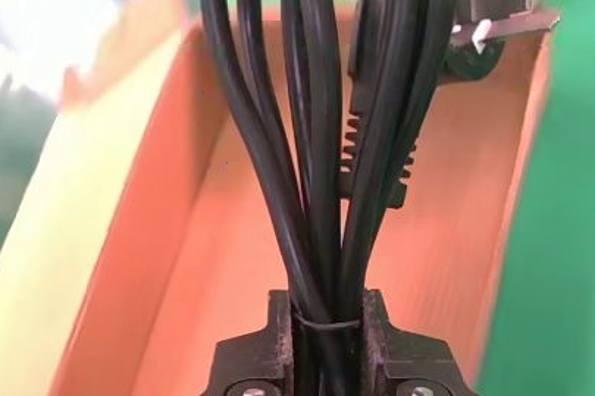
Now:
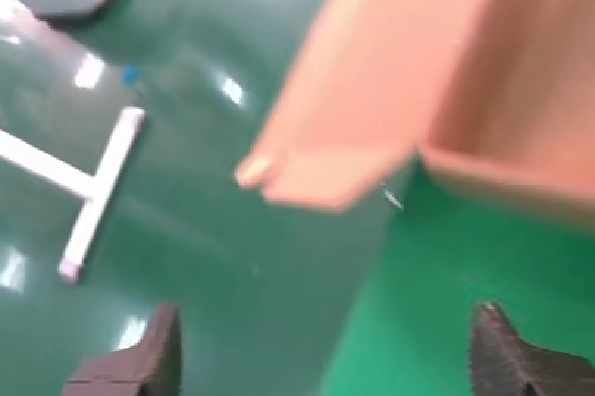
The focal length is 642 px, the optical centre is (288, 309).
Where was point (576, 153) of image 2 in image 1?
hidden
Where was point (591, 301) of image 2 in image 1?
out of view
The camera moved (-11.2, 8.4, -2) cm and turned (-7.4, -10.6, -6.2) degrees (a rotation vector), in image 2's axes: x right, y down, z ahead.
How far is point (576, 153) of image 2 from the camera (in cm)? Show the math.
In image 1: hidden, so can't triangulate
Estimated depth ≈ 34.2 cm
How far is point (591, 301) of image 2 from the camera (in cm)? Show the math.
In image 1: out of view, so can't triangulate
Estimated depth ≈ 32.2 cm
